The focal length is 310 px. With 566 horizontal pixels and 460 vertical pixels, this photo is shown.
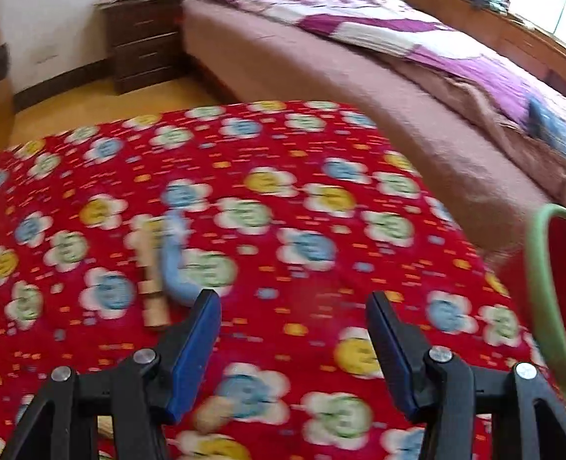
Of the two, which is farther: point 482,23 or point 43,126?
point 482,23

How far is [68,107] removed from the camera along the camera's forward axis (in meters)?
1.279

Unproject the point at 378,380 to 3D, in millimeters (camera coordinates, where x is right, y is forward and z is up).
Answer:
(56, 163, -91)

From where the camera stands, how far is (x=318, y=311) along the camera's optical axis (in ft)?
0.626

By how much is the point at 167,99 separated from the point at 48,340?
1.467 m

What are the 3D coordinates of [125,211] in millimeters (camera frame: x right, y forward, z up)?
(-127, 223, 13)

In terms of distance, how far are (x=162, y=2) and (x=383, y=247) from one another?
163.0 cm

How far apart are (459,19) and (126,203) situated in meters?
3.236

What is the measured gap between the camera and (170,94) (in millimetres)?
1391

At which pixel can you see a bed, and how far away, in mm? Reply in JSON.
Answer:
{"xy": [400, 87], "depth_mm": 713}

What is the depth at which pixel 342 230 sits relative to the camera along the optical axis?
0.236m

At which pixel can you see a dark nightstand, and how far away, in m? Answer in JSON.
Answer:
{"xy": [141, 37], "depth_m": 1.219}

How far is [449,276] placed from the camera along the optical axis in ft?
0.699

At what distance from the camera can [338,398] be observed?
15.5 centimetres

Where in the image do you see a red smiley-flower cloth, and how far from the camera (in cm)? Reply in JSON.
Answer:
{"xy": [280, 212], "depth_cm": 24.1}

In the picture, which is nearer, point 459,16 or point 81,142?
point 81,142

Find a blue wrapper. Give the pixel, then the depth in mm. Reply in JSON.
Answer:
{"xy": [172, 262], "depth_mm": 185}

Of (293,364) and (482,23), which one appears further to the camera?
(482,23)

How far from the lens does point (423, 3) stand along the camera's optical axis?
2.250 metres

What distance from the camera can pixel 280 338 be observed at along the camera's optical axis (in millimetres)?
177

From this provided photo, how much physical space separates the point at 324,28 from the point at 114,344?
110.2 cm
